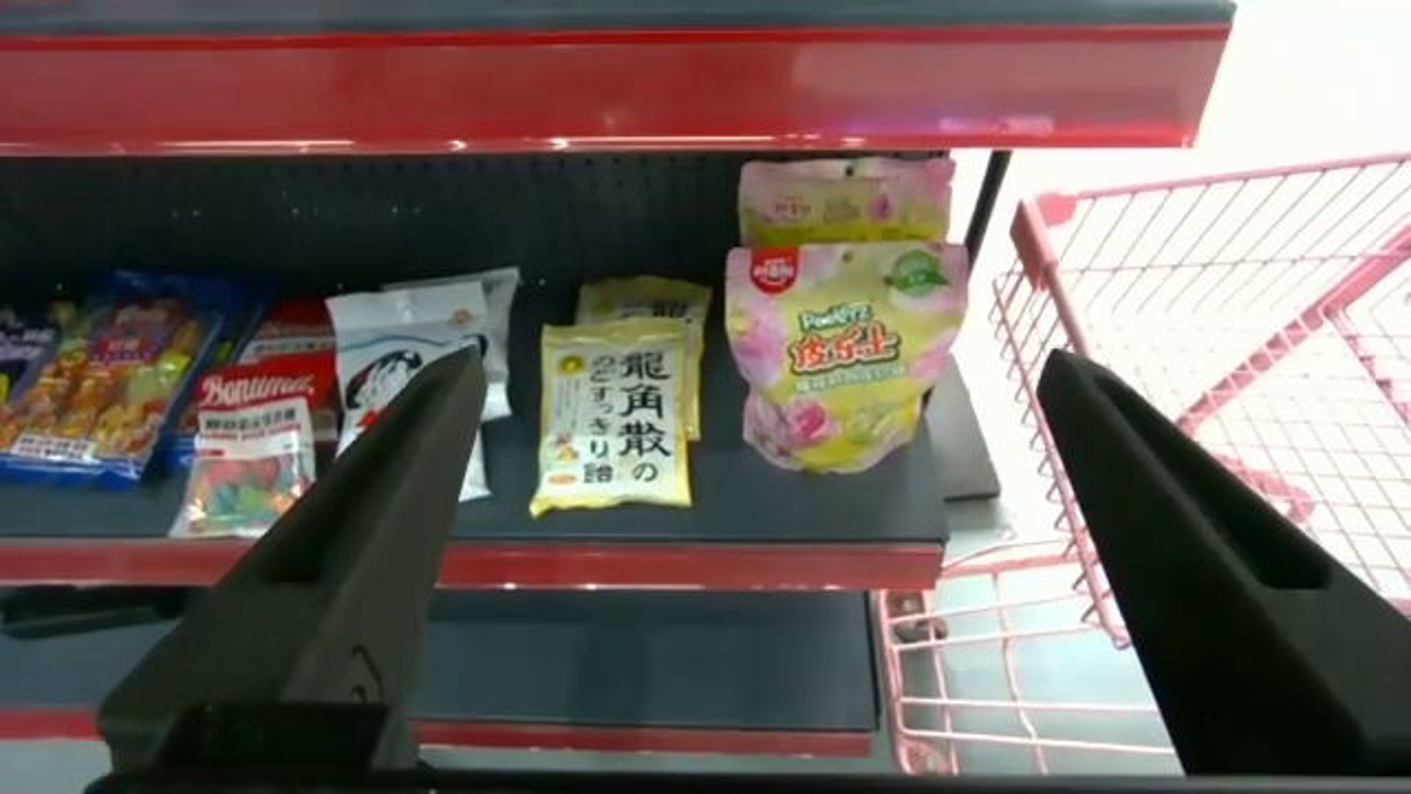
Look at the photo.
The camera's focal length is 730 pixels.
**the yellow bag at x=614, y=362, width
I need it in centimeters. Digits only.**
11.9

**The yellow bag at x=614, y=362 is how far from the camera? I need it in centimeters. Digits only.**
65.4

